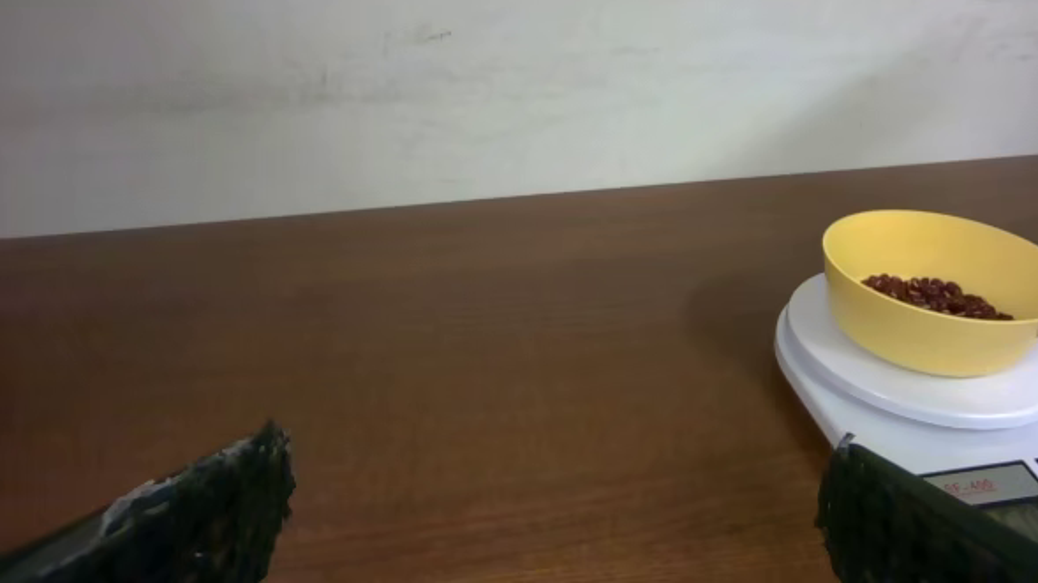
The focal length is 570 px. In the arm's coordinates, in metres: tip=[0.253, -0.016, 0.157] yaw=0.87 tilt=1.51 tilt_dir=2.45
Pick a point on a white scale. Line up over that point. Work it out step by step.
White scale: at (1012, 435)
Going straight down, the gripper lands: below the image
Error right in the image ≈ 0.214 m
Error up in the image ≈ 0.139 m
Image right, in the arm's axes = (cos(yaw), sin(yaw)) = (cos(0.87), sin(0.87)) = (0.645, 0.764)
Image up, in the arm's axes = (-sin(yaw), cos(yaw)) = (-0.764, 0.645)
Move = error right · image right + error up · image up = 0.214 · (0.645, 0.764) + 0.139 · (-0.764, 0.645) = (0.032, 0.253) m
New position = tip + move = (0.253, -0.016) + (0.032, 0.253) = (0.285, 0.237) m
Length of the move = √(0.032² + 0.253²) = 0.255 m
Lined up before the move (within 0.02 m)? 0.255 ≥ 0.02, so no
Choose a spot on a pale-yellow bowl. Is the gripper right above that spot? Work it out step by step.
Pale-yellow bowl: at (899, 242)
Going straight down, the gripper lands: below the image
Error right in the image ≈ 0.208 m
Error up in the image ≈ 0.259 m
Image right, in the arm's axes = (cos(yaw), sin(yaw)) = (cos(0.87), sin(0.87)) = (0.645, 0.764)
Image up, in the arm's axes = (-sin(yaw), cos(yaw)) = (-0.764, 0.645)
Move = error right · image right + error up · image up = 0.208 · (0.645, 0.764) + 0.259 · (-0.764, 0.645) = (-0.064, 0.326) m
New position = tip + move = (0.253, -0.016) + (-0.064, 0.326) = (0.189, 0.310) m
Length of the move = √((-0.064)² + 0.326²) = 0.332 m
Lined up (within 0.02 m)? 0.332 ≥ 0.02, so no
